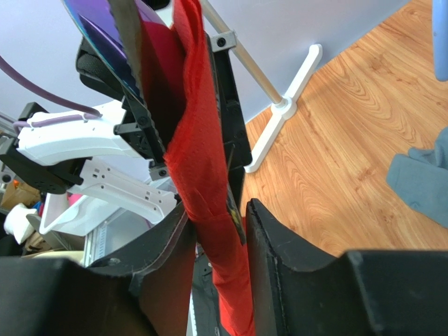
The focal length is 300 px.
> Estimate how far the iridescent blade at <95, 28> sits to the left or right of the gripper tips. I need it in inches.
Best guess: 1.6 inches left.
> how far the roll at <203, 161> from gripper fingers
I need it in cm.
Around 4.9 centimeters to the roll at <203, 161>.
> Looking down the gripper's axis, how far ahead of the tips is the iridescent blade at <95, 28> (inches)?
The iridescent blade at <95, 28> is 0.6 inches ahead.
